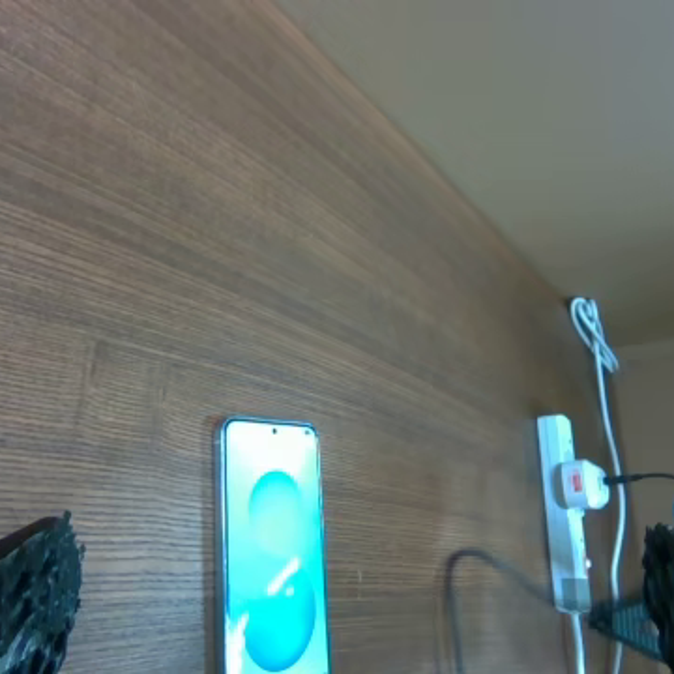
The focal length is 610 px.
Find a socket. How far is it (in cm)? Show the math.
Pixel: (566, 521)
Edges: (554, 414), (574, 614)
Apparent size = √((574 − 554)² + (614 − 414)²) = 201 px
True size ≈ 20.6 cm
Distance = focal length × true size ÷ apparent size = 610 × 20.6 ÷ 201 = 62.5 cm
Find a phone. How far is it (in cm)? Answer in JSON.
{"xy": [270, 461], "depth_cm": 31.3}
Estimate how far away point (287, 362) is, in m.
0.35
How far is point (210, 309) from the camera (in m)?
0.31
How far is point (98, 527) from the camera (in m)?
0.24
